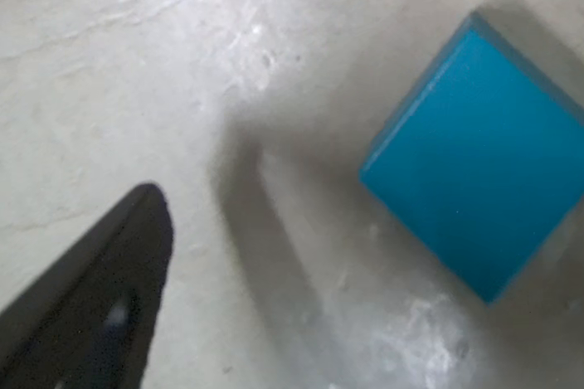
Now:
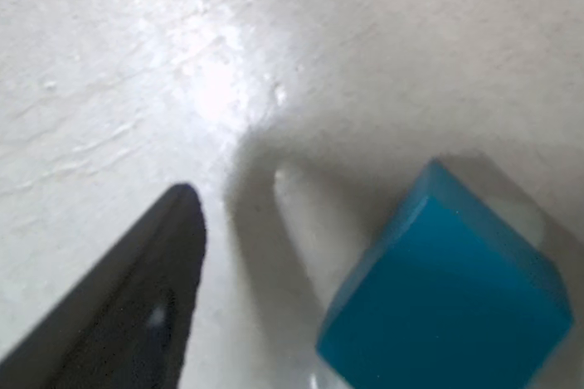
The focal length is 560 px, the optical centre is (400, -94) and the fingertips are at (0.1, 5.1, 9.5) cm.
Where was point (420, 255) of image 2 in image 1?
[460, 96]
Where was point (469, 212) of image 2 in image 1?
[508, 61]
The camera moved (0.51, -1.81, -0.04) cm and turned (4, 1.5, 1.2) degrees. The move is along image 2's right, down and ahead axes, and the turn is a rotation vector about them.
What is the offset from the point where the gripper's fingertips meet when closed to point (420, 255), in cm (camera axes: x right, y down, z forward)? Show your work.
Same point in image 1: (460, 96)
Lens distortion: small
With the camera's turn undone = (460, 96) rotated by (-4, -1.5, -1.2) degrees = (451, 139)
Disparity in y = 139 − 255 = -116 px
Pixels from centre = 139 − (-94) = 233 px
Depth = (focal length × move down − pixels from centre × move ahead) ÷ disparity = (560 × (-1.81) − 233 × (-0.04)) ÷ (-116) = (-1013.6 − (-9.32)) ÷ (-116) = -1004.28 ÷ (-116) = 8.7 cm
Right of the camera ≈ 0.3 cm
Down from the camera ≈ 5.0 cm
Offset = (right, down, depth) − fingertips = (0.3, 5.0, 8.7) − (0.1, 5.1, 9.5) = (0.2, -0.1, -0.8) cm
Is that point where the fingertips would close? yes
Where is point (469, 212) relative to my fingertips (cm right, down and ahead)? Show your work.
Same point in image 1: (508, 61)
Lens distortion: small, but non-square pixels can throw off triangulation
Depth ≈ 9.4 cm
Right of the camera ≈ 1.2 cm
Down from the camera ≈ 4.8 cm
Offset = (right, down, depth) − fingertips = (1.2, 4.8, 9.4) − (0.1, 5.1, 9.5) = (1.1, -0.3, -0.1) cm
Is that point where the fingertips would close? yes
